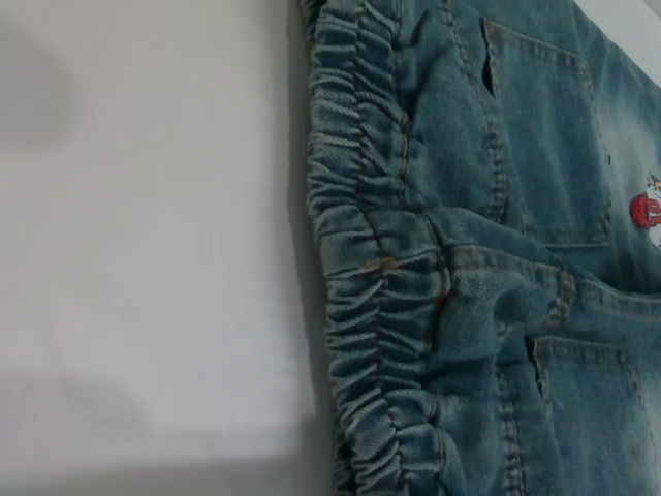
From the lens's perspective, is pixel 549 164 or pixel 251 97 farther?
pixel 549 164

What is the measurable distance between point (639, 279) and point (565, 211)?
0.09m

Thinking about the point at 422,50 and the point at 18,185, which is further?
the point at 422,50

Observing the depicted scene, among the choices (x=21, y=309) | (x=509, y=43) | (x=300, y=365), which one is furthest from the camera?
(x=509, y=43)

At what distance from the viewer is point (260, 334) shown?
8.05 inches

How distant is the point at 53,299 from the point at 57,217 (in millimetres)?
21

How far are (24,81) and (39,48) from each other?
0.01 meters

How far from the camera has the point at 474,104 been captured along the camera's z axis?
0.952 feet

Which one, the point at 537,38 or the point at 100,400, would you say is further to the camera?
the point at 537,38

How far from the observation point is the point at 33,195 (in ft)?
0.53

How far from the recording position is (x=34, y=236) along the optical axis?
0.526 ft

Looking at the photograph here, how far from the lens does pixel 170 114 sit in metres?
0.20

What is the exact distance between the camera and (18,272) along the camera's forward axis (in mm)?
156

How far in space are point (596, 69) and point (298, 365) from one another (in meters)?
0.32

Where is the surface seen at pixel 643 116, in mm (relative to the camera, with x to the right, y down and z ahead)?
(239, -103, 478)

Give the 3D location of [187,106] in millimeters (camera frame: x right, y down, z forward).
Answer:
(-44, -47, 202)

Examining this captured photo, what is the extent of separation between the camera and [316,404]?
0.707 feet

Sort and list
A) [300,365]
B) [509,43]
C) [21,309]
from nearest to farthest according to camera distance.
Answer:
[21,309] < [300,365] < [509,43]

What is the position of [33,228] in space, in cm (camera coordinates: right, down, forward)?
(-7.4, -0.6, 16.1)

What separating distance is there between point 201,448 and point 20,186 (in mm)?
87

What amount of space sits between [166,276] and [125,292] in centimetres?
1.4

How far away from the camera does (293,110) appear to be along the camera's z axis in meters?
0.24

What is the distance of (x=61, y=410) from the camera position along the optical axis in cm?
15.7
